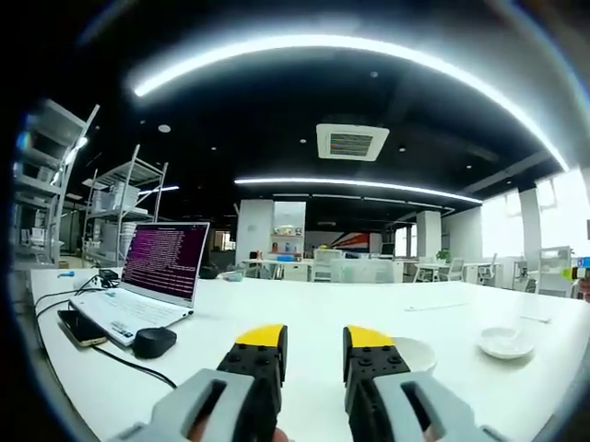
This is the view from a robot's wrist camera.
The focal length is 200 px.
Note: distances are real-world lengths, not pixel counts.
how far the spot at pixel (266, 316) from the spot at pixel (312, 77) 2.12 m.
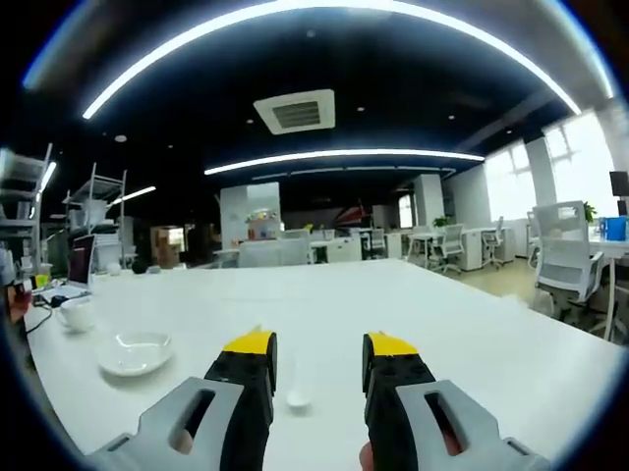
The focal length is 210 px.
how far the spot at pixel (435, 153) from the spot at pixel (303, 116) 3.17 m.
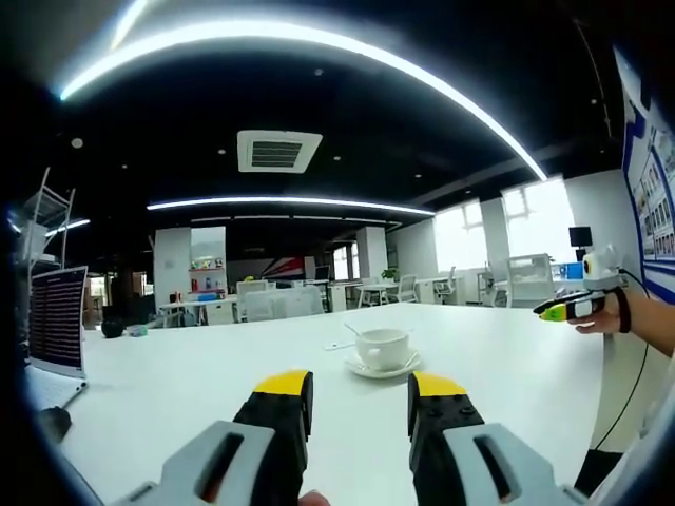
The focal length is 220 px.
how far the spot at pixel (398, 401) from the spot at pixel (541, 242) 4.69 m.
